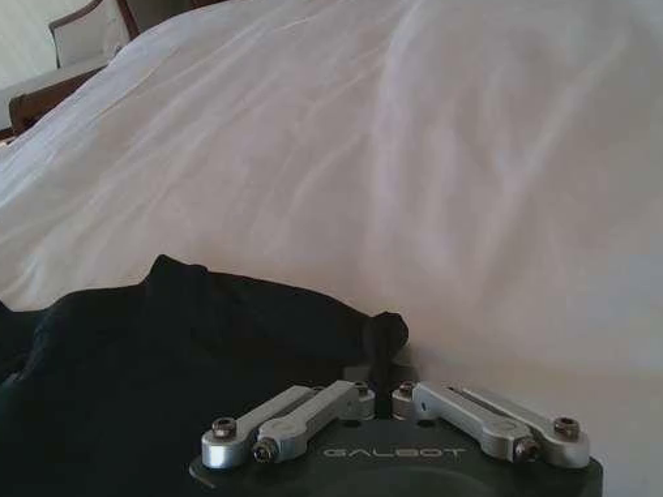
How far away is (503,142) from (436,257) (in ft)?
0.302

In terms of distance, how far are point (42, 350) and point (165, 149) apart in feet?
0.886

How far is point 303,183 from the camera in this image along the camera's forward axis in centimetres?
34.2

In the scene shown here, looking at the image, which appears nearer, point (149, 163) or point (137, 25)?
point (149, 163)

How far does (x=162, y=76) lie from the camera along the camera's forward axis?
2.406ft

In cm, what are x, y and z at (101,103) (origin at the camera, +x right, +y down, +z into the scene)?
(-32.0, -20.2, 72.4)

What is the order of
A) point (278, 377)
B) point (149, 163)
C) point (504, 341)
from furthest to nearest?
point (149, 163) > point (278, 377) > point (504, 341)

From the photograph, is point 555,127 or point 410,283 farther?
point 555,127

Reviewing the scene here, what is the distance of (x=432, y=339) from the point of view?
213 mm

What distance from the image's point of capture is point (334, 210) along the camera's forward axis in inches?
12.00

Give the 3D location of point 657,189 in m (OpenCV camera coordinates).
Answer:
(0.147, -0.026, 0.223)

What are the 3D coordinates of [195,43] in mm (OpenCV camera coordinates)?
(-219, -331, 837)

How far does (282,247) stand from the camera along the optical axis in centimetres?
29.4

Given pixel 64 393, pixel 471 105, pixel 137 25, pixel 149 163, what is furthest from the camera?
pixel 137 25

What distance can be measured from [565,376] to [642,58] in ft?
0.765

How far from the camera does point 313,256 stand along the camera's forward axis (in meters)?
0.279

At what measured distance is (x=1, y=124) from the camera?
2993mm

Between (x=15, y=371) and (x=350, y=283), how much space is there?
0.194 metres

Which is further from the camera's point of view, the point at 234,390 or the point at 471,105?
the point at 471,105

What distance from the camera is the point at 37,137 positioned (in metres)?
0.760

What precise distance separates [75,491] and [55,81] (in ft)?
11.027

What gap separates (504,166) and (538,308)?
10.0cm

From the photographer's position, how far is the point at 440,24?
472mm
